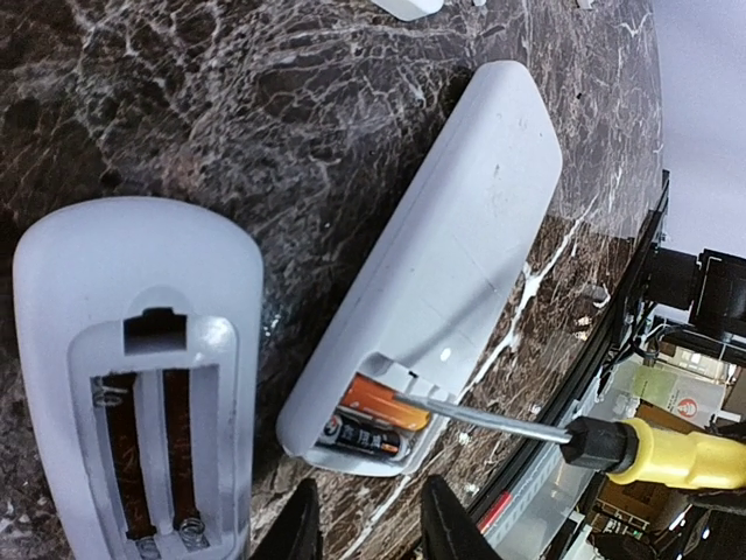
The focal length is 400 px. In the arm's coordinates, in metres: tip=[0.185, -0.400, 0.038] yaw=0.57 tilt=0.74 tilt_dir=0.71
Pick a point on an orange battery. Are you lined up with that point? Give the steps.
Orange battery: at (368, 397)
Going straight down, the gripper lands at: (345, 472)
Gap right in the image ~ 0.008 m
Gap up in the image ~ 0.022 m
Image right, in the arm's axes = (cos(yaw), sin(yaw)) = (cos(0.57), sin(0.57)) = (0.842, 0.540)
Image up, in the arm's axes = (-sin(yaw), cos(yaw)) = (-0.540, 0.842)
Move = gap right * image right + gap up * image up = 0.008 * (0.842, 0.540) + 0.022 * (-0.540, 0.842) = (-0.005, 0.023) m
New position = tip + move = (0.185, -0.400) + (-0.005, 0.023) = (0.180, -0.377) m
Length of the move = sqrt((-0.005)**2 + 0.023**2) = 0.024 m
Lined up (within 0.02 m)? 0.024 >= 0.02, so no
